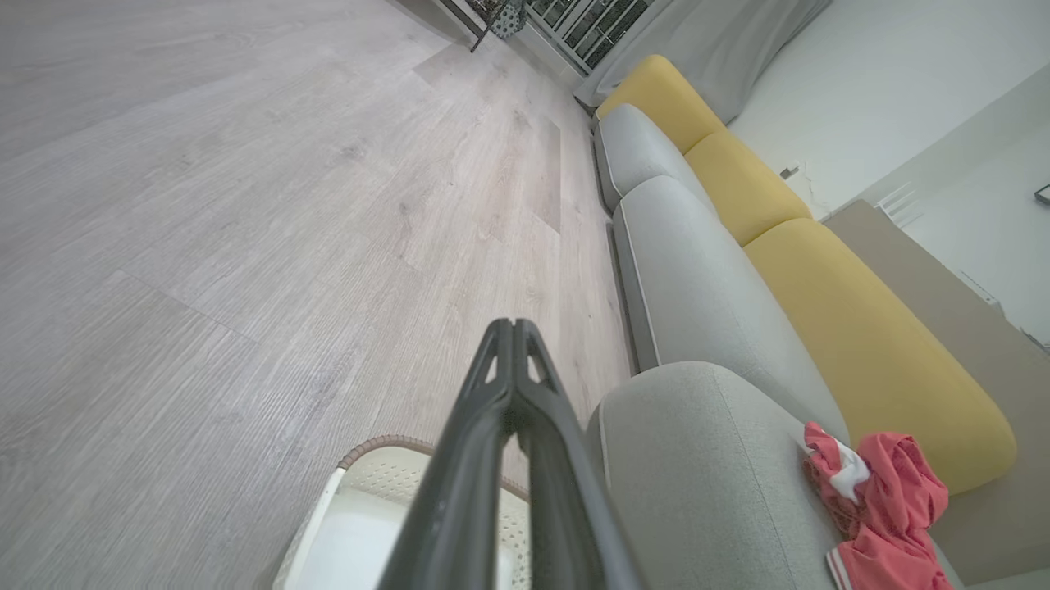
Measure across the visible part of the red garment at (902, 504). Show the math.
Real size: about 13.7 cm
Edge pixels: (827, 507), (946, 503)
Size in pixels = sqrt((946 - 827)^2 + (507 - 503)^2) = 119 px
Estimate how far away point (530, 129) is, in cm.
192.9
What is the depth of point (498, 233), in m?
1.141
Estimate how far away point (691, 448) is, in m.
0.575
